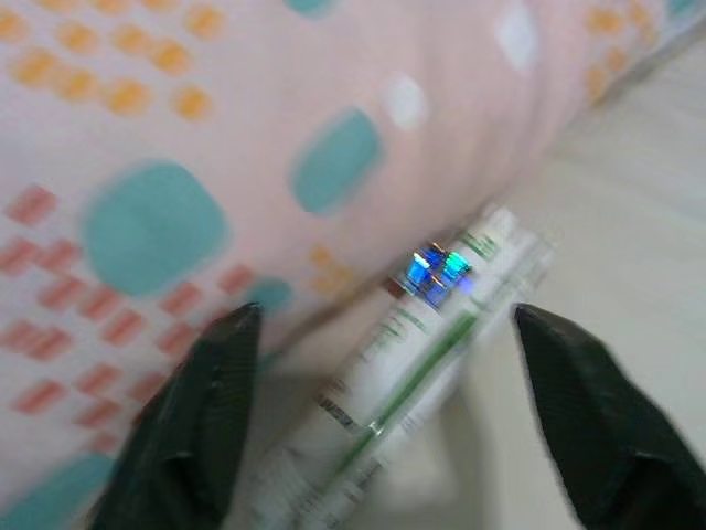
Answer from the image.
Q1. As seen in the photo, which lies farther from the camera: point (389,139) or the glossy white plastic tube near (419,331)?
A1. glossy white plastic tube near (419,331)

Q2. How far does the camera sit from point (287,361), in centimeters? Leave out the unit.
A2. 16.0

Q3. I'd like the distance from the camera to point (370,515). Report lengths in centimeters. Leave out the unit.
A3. 14.6

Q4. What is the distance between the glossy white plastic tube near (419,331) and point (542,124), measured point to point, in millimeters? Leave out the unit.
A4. 88

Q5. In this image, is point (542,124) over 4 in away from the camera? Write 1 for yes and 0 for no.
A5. 1

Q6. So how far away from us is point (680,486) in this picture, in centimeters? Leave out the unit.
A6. 6.3

